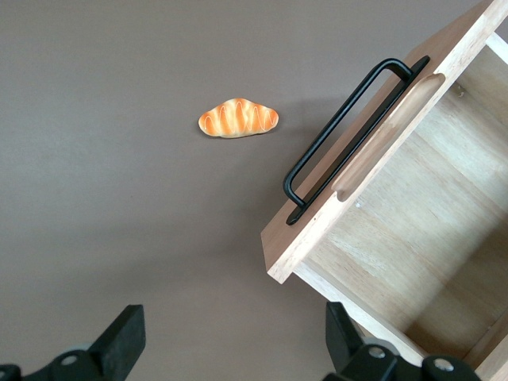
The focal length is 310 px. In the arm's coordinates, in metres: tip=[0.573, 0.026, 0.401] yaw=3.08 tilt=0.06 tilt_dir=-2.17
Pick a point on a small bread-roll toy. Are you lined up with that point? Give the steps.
Small bread-roll toy: at (238, 118)
Where the gripper would land: (241, 199)
Gap right in the image: about -0.002 m
Gap up in the image: about 0.140 m
Image right, in the arm's axes = (cos(yaw), sin(yaw)) = (cos(3.08), sin(3.08)) = (-0.998, 0.062)
Image up, in the arm's axes = (-sin(yaw), cos(yaw)) = (-0.062, -0.998)
Move = gap right * image right + gap up * image up = -0.002 * (-0.998, 0.062) + 0.140 * (-0.062, -0.998) = (-0.007, -0.140) m
New position = tip + move = (0.573, 0.026) + (-0.007, -0.140) = (0.566, -0.114) m
Length of the move = sqrt((-0.007)^2 + (-0.140)^2) = 0.140 m
Lined up (within 0.02 m)? 0.140 >= 0.02, so no
